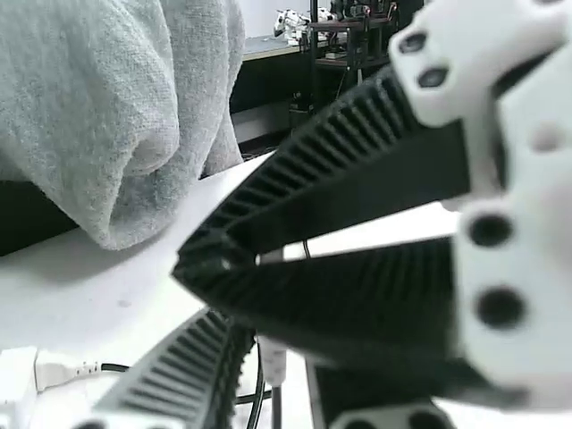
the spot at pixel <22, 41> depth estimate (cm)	29
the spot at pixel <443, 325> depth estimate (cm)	6
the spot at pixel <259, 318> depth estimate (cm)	8
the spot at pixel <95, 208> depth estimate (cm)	32
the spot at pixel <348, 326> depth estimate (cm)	7
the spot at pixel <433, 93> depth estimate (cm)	8
